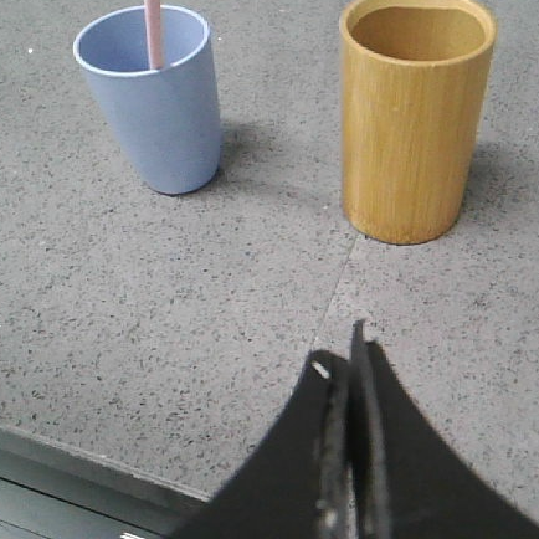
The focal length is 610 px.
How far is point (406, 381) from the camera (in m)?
0.324
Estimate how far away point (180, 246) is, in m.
0.392
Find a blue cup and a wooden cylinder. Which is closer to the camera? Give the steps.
Blue cup: pixel (155, 97), depth ≈ 35.1 cm
Wooden cylinder: pixel (416, 117), depth ≈ 31.8 cm
Comparison: 31.8 < 35.1
Answer: wooden cylinder
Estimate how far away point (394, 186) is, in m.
0.355
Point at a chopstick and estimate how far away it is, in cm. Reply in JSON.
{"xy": [150, 6], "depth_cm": 29.9}
